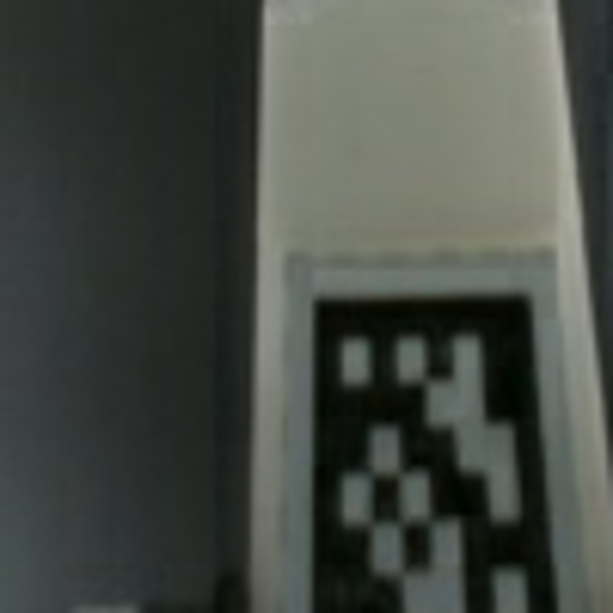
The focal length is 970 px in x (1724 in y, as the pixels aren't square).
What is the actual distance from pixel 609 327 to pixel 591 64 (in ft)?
0.29

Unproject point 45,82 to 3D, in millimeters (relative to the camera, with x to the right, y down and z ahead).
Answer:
(-65, -32, 247)

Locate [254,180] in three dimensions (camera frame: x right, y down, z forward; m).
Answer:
(-0.015, -0.020, 0.274)

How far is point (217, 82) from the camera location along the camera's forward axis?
9.89 inches

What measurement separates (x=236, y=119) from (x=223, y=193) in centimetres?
2.0

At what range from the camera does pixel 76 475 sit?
35.6cm

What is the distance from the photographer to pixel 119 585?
41.0 centimetres

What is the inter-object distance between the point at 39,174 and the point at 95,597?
173mm

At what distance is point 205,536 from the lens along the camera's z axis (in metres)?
0.39

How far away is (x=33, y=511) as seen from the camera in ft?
1.21

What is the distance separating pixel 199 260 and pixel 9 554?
13.8cm

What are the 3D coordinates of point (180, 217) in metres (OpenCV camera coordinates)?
(-0.036, -0.014, 0.280)

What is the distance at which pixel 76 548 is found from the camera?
0.39 meters

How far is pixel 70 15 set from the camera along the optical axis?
0.769 ft

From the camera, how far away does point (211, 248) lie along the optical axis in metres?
0.29

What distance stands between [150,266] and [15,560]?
131 mm

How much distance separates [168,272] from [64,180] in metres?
0.04

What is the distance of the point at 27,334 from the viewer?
30.6cm
